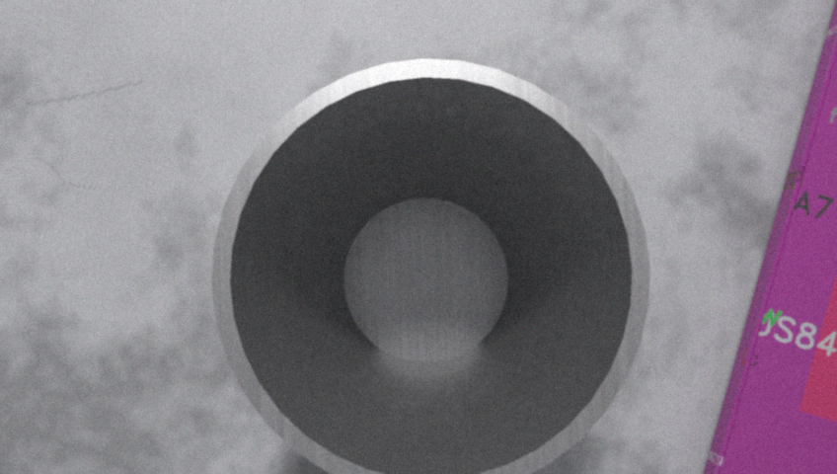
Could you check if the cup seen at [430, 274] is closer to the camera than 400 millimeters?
Yes
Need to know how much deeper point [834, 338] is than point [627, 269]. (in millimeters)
Approximately 89 millimeters
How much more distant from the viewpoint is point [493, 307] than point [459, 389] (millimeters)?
Approximately 40 millimeters
